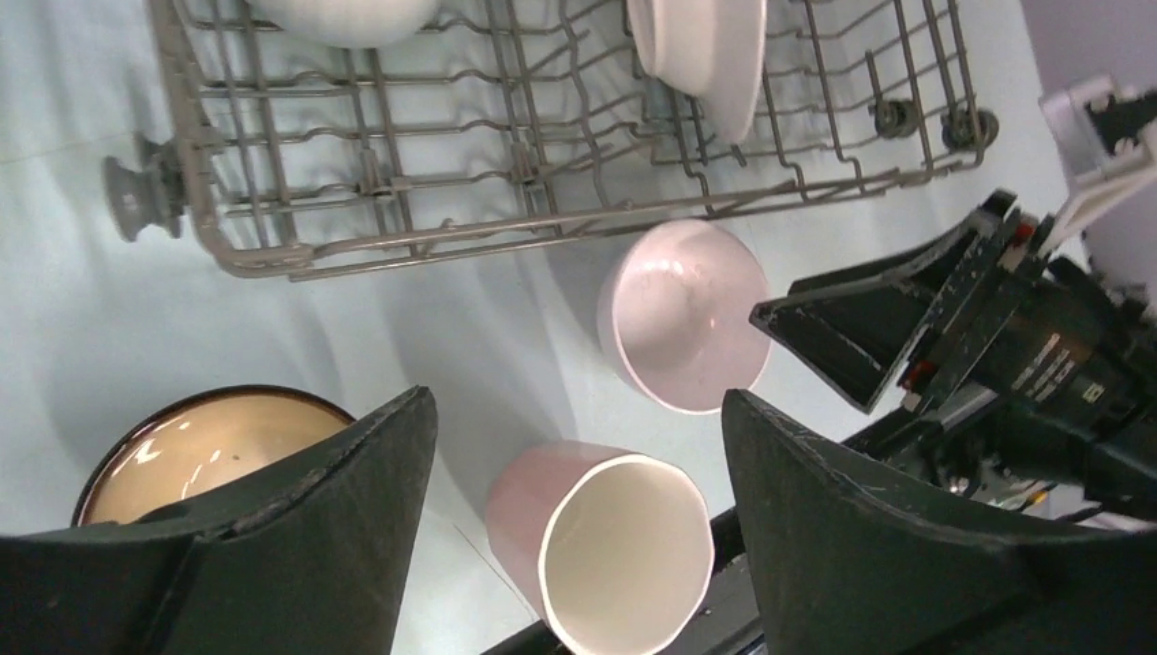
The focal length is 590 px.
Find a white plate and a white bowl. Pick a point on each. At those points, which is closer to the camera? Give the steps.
White plate: at (700, 37), depth ≈ 26.5 cm
White bowl: at (685, 348), depth ≈ 38.2 cm
Compare the depths: 26.5 < 38.2
Answer: white plate
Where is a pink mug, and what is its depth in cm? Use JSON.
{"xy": [596, 511], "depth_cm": 31.7}
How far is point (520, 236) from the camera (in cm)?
34.9
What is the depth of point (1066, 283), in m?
0.241
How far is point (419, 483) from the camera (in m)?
0.134
